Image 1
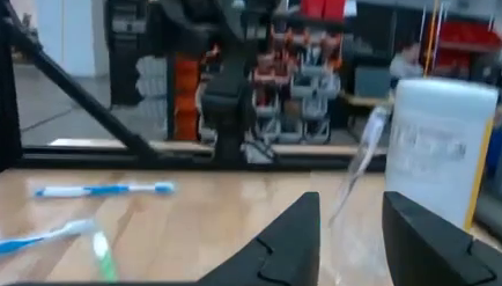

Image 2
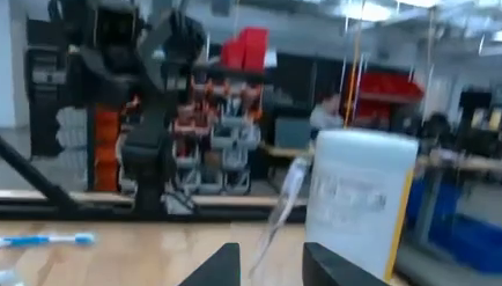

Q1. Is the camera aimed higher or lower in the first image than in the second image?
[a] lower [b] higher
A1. [a] lower

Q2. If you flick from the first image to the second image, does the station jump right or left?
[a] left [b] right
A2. [a] left

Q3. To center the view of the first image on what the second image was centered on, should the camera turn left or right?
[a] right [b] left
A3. [a] right

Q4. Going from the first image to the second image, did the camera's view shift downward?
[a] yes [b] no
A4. [b] no

